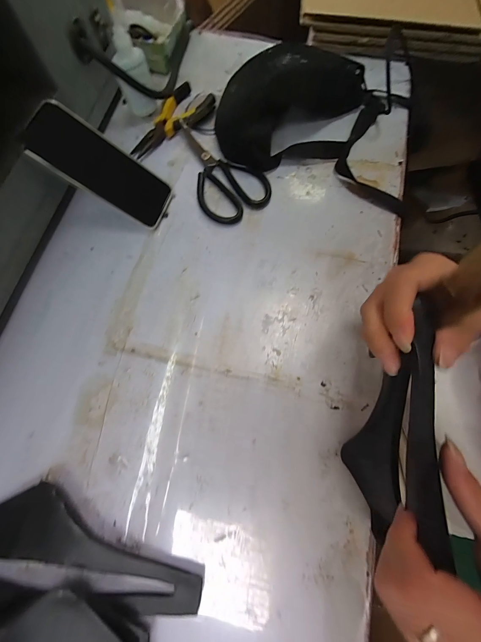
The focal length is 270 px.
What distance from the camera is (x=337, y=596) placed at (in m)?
0.258

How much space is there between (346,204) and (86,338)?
394 mm

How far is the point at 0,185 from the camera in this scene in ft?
1.008

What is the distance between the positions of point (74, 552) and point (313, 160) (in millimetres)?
548

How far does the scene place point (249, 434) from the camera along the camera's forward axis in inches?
11.90

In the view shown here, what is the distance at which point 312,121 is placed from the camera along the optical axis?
1.399ft

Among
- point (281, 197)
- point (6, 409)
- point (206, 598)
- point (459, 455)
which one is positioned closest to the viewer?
point (459, 455)

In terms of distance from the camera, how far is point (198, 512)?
279 millimetres

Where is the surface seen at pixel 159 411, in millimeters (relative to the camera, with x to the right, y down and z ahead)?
(-93, 104, 309)

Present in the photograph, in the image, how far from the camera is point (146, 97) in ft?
1.356

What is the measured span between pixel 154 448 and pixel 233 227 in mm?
295

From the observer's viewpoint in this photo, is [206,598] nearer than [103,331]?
Yes

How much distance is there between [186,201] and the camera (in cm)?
38.2

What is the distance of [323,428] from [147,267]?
0.297 metres

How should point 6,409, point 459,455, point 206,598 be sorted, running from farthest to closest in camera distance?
1. point 6,409
2. point 206,598
3. point 459,455

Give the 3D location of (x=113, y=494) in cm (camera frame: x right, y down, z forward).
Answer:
(-13.4, 18.4, 28.4)

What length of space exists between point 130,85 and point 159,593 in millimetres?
622

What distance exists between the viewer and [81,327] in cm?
33.7

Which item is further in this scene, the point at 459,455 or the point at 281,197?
the point at 281,197

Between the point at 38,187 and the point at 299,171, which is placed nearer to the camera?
the point at 38,187

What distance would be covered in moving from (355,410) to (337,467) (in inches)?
2.56

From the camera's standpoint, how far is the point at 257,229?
377 mm

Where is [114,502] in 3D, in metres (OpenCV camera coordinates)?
(-0.133, 0.191, 0.282)
